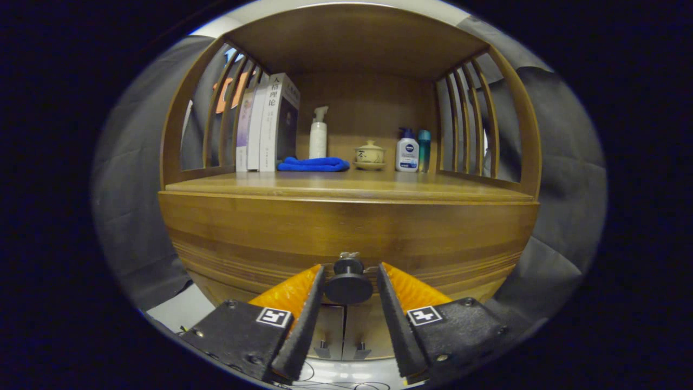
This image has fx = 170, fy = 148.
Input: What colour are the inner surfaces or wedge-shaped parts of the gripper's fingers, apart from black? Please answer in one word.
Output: Orange
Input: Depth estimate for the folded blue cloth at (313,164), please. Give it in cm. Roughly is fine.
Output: 41
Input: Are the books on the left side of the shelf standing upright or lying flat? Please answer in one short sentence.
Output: The books are standing upright.
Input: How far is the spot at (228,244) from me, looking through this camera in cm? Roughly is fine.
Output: 14
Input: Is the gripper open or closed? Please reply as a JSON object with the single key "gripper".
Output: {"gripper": "open"}
